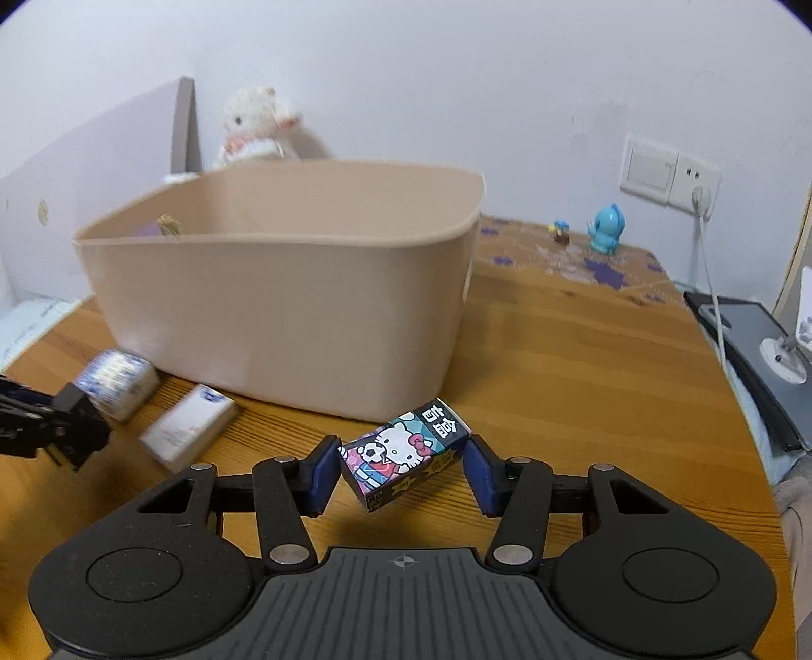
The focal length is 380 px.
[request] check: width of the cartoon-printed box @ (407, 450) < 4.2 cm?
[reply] Yep
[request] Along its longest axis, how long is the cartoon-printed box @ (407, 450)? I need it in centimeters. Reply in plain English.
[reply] Roughly 4.8 cm.
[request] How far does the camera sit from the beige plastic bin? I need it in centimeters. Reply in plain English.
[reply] 15.2 cm, roughly.
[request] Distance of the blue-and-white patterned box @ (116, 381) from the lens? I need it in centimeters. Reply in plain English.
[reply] The blue-and-white patterned box @ (116, 381) sits about 21.2 cm away.
